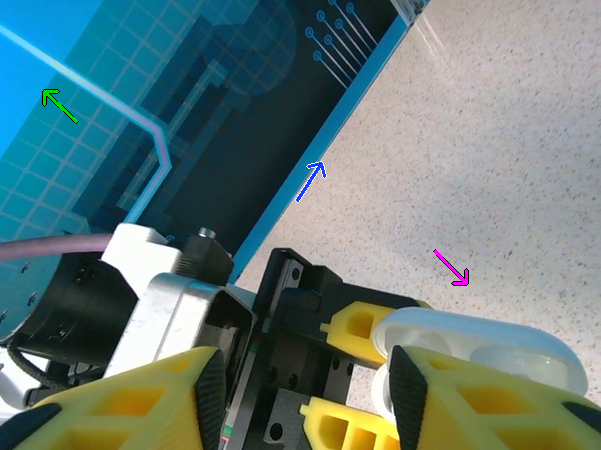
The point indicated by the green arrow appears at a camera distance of 52 cm.
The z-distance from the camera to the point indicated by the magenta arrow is 41 cm.
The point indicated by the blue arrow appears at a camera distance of 69 cm.
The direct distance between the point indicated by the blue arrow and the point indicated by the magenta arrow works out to 37 cm.
